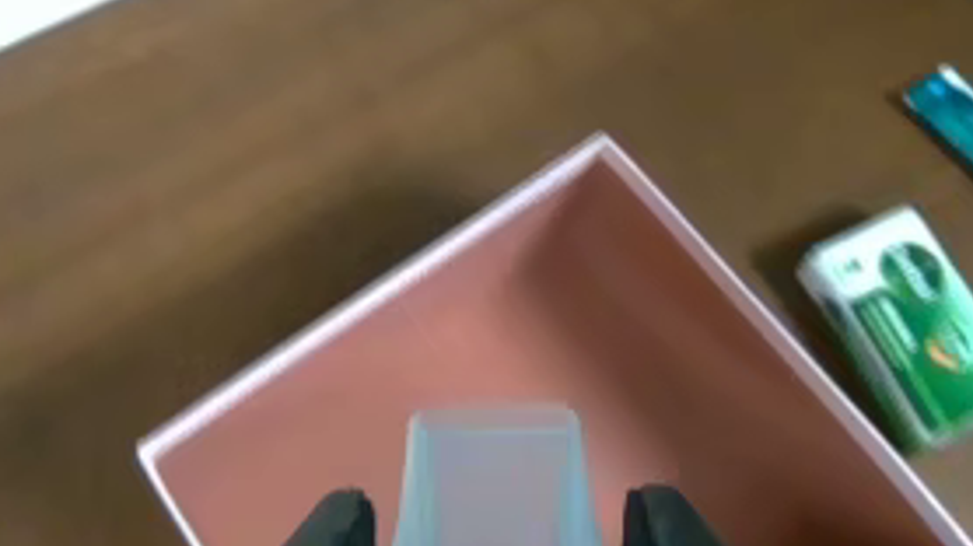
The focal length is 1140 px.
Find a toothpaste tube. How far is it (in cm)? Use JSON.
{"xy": [950, 110], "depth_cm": 53.0}
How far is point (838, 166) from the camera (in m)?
0.524
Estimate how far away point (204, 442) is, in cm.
37.8
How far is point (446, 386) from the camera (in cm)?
45.8
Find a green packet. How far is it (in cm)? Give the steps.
Pixel: (943, 372)
Opposite edges: (855, 362), (969, 294)
Span in pixels = √((969 - 855)² + (362 - 294)²) = 133 px
True span ≈ 5.7 cm
Depth = focal length · true span / span in pixels = 1140 · 5.7 / 133 = 48.9 cm
